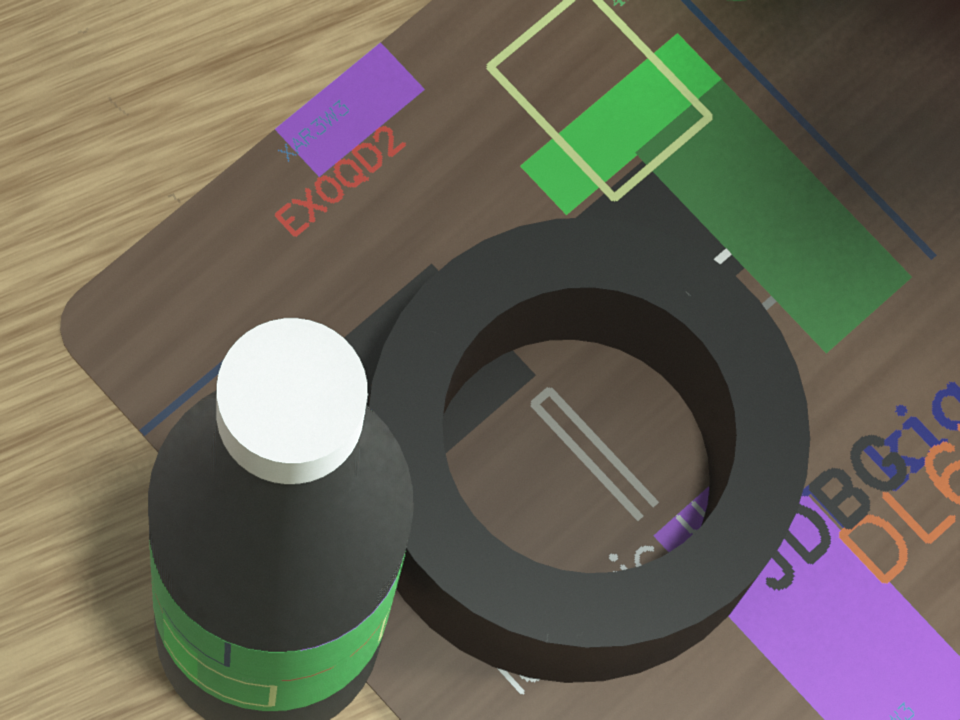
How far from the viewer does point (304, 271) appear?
92.3cm

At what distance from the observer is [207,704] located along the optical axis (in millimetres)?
863

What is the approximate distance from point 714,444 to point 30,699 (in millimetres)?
194

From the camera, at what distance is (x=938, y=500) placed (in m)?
0.919

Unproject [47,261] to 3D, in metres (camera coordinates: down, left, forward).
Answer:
(-0.027, 0.118, 0.919)

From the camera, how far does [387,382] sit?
0.866 m

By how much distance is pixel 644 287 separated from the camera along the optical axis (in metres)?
0.878

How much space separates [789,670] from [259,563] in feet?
0.716

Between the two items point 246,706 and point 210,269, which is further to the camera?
point 210,269

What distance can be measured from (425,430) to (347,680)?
0.221ft

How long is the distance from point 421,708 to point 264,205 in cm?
14.6

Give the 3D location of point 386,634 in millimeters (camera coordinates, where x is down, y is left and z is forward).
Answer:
(73, 25, 896)

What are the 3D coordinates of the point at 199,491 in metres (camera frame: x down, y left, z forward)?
(0.028, 0.061, 0.730)

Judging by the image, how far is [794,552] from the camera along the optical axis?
912 mm

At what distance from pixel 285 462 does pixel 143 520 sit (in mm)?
239

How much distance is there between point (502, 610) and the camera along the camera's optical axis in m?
0.851

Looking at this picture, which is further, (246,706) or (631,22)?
(631,22)

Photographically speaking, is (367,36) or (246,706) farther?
(367,36)

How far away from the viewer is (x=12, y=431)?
0.905m

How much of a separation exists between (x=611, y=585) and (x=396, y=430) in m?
0.068

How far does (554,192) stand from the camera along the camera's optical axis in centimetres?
93.5
